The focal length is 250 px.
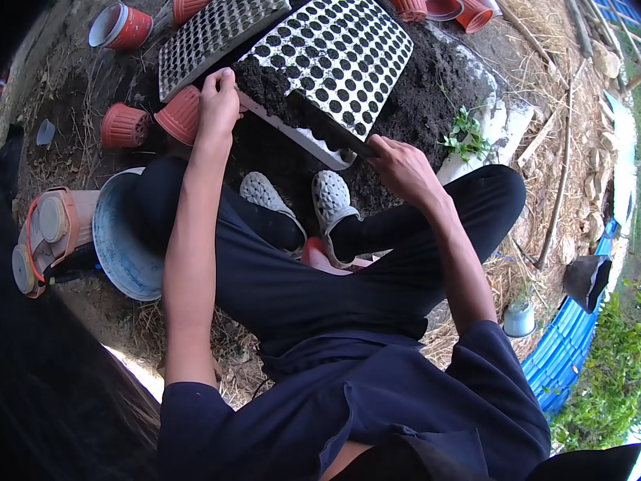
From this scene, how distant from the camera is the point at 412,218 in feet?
1.720

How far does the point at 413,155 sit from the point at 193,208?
336 millimetres

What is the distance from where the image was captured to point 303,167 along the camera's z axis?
2.370 feet

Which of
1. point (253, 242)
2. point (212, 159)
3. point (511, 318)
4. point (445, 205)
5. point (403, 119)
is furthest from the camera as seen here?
point (511, 318)

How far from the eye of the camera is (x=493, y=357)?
0.238m

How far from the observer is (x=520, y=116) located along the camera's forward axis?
67.9 cm

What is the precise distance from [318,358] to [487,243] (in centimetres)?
39.3

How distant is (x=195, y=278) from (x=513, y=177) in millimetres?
572

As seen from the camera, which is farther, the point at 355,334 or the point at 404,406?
the point at 355,334

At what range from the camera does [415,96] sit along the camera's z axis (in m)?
0.593

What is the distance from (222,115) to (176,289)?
0.227 metres

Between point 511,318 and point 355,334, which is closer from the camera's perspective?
point 355,334

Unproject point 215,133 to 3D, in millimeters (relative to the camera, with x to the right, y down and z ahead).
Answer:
(-131, -132, 266)

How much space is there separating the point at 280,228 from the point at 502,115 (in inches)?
36.94

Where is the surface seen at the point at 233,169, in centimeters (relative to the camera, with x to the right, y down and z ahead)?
(-28.1, -22.8, 74.2)

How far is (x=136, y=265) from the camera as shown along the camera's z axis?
54.6 centimetres

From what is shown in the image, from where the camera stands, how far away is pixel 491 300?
340mm

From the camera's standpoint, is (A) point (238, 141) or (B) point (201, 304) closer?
(B) point (201, 304)

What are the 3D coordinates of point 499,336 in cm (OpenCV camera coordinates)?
(25.9, 13.9, 26.9)

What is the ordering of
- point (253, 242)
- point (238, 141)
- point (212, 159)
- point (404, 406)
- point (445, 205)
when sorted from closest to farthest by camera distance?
point (404, 406)
point (212, 159)
point (445, 205)
point (253, 242)
point (238, 141)

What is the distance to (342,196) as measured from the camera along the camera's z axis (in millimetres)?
697

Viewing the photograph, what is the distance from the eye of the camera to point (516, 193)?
36.7 cm

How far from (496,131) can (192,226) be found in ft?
3.309
